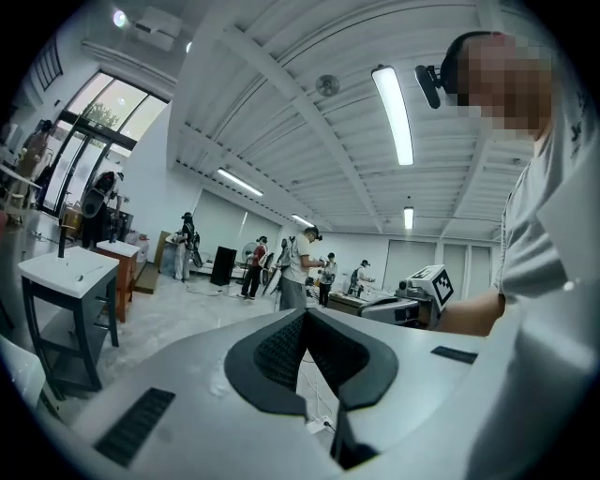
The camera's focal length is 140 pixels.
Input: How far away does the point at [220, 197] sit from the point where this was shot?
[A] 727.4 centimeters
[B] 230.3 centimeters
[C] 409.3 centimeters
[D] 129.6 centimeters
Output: [C] 409.3 centimeters
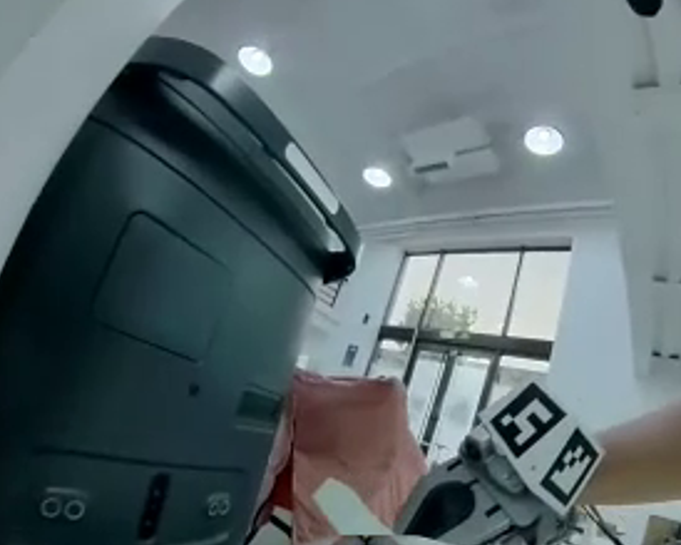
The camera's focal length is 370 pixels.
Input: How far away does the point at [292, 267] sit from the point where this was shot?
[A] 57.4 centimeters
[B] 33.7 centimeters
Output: [A] 57.4 centimeters
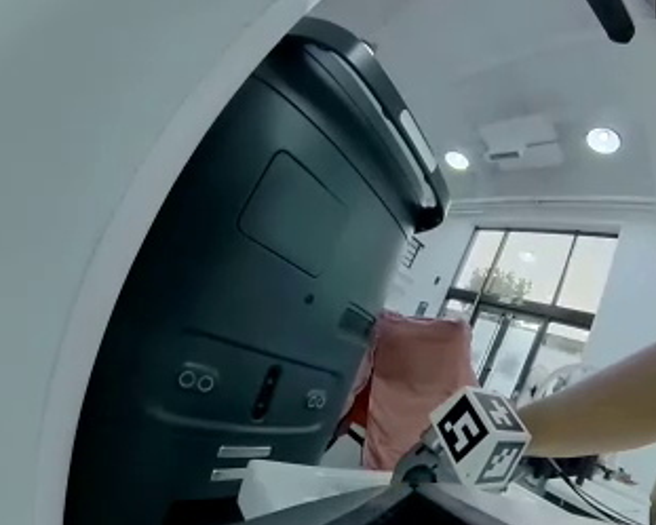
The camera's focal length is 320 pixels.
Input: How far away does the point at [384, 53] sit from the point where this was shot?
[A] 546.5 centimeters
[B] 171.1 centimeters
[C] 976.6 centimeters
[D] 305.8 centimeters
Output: [A] 546.5 centimeters
